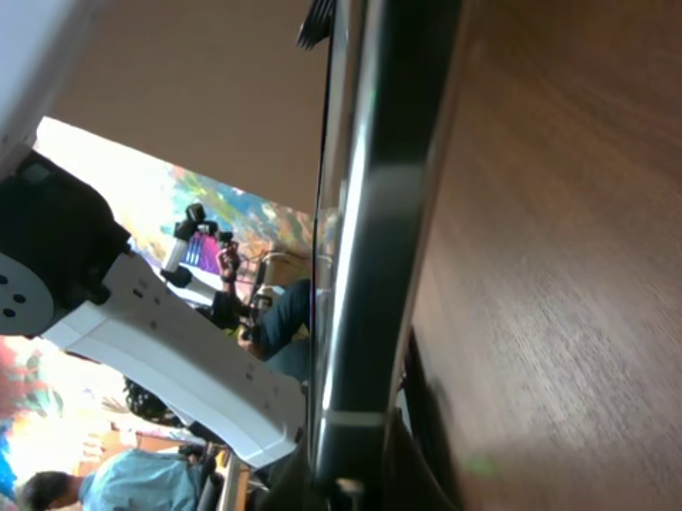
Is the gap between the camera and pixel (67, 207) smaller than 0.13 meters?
no
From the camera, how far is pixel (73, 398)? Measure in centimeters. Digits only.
289.0
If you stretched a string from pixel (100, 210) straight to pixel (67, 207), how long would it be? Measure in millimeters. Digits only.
21
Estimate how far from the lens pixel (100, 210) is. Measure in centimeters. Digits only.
30.9
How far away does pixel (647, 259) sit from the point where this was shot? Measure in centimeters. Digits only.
28.6
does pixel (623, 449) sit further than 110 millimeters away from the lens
yes
